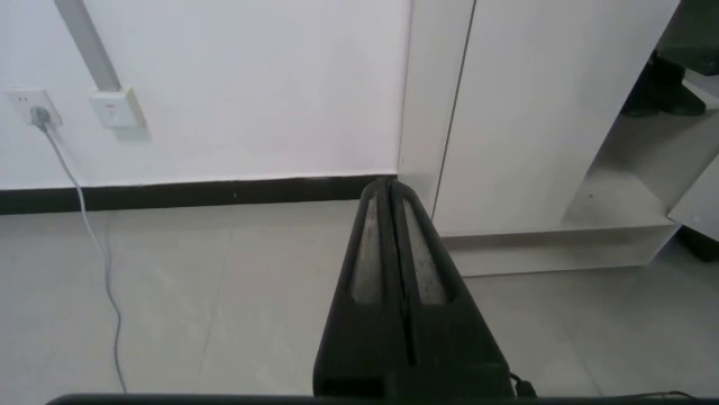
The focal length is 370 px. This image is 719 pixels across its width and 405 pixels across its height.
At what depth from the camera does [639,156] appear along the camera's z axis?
2.314ft

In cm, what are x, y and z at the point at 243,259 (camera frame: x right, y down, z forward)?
(-22.2, 10.5, 72.1)

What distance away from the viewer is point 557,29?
0.401 metres

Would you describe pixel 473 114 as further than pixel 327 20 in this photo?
No

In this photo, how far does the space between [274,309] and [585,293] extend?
23.10 inches

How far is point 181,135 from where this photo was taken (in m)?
0.707

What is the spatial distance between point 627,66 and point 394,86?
360mm

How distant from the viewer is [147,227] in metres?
0.764

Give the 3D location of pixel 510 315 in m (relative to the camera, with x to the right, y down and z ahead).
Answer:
(0.277, 0.199, 0.661)

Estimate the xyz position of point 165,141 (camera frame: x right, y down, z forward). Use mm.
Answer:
(-369, -124, 711)

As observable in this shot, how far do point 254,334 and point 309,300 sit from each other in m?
0.108

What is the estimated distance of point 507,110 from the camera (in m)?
0.462

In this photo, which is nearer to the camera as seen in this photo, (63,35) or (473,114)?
(473,114)

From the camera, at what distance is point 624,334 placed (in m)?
0.643

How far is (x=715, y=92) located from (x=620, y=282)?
363 mm

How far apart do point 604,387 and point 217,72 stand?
0.823 meters

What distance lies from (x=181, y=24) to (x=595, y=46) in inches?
23.24

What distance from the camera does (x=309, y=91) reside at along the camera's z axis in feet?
2.222

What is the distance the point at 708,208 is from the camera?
23.51 inches

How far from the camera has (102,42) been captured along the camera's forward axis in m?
0.593

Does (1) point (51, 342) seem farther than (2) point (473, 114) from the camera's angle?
Yes
